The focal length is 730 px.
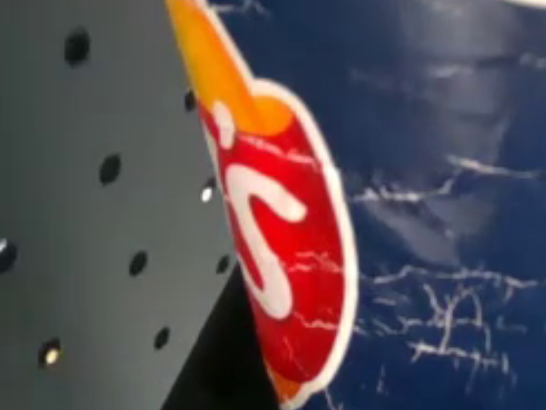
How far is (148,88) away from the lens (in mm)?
141

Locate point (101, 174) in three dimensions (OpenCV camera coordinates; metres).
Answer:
(-0.030, -0.005, 0.140)

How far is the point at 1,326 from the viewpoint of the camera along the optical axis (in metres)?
0.129

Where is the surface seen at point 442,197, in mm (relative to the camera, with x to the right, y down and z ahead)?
(12, -1, 49)

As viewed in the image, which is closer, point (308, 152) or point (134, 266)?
point (308, 152)

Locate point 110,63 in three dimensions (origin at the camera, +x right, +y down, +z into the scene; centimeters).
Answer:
(-2.7, -2.4, 13.1)

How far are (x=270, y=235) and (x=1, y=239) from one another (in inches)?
3.10

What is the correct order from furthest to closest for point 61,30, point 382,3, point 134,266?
point 134,266, point 61,30, point 382,3

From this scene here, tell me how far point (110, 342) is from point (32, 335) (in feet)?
0.072

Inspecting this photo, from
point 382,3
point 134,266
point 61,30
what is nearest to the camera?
point 382,3

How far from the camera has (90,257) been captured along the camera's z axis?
14.3 centimetres

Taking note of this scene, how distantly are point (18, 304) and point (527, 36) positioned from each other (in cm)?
11.0

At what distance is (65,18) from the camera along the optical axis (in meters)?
0.120

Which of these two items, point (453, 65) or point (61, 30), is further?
point (61, 30)

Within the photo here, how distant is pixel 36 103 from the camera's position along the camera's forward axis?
0.121 metres

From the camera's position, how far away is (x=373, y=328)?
0.057 meters

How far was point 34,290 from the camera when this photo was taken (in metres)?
0.133

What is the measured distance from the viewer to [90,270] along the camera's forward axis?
144 mm

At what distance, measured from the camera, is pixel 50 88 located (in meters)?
0.122

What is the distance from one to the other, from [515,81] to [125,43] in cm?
10.0

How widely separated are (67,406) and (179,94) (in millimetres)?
66

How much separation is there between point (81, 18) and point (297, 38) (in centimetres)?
8.5

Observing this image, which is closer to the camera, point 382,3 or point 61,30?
point 382,3
